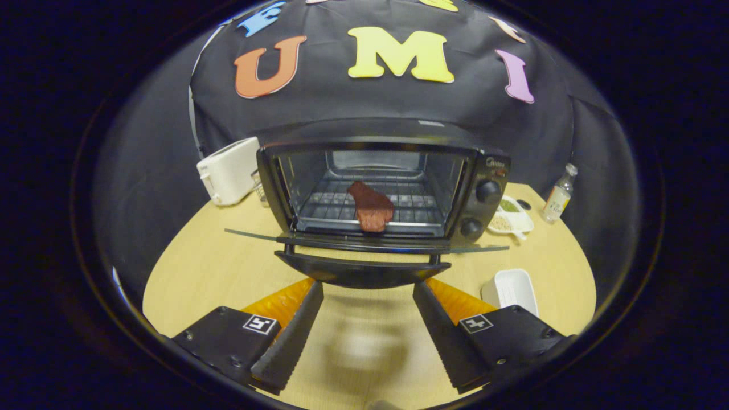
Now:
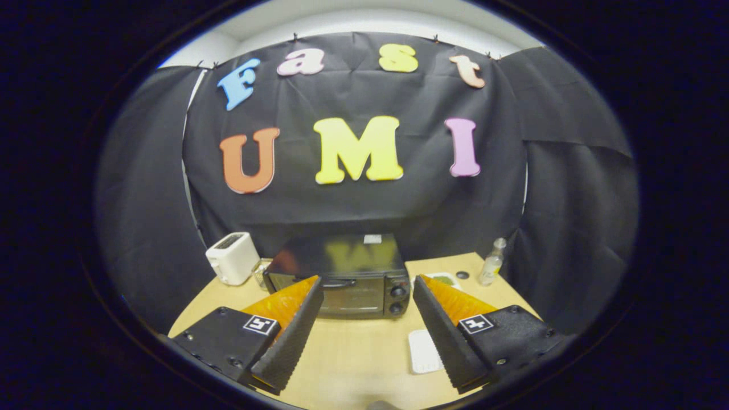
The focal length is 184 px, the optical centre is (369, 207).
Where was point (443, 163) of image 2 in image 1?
[498, 81]
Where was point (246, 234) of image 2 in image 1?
[252, 139]
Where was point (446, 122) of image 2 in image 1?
[497, 51]
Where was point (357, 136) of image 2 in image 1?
[400, 41]
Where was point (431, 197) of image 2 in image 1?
[485, 111]
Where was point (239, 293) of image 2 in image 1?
[234, 215]
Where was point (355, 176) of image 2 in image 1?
[398, 73]
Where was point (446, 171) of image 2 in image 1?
[501, 89]
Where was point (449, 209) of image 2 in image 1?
[502, 130]
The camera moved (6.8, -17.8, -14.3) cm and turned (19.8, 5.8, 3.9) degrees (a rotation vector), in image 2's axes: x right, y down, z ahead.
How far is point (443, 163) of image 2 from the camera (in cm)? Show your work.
In image 1: (498, 81)
Lens distortion: too large to triangulate
Estimated depth ≈ 70.3 cm
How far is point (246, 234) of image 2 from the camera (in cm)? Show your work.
In image 1: (252, 139)
Lens distortion: too large to triangulate
Estimated depth ≈ 61.9 cm
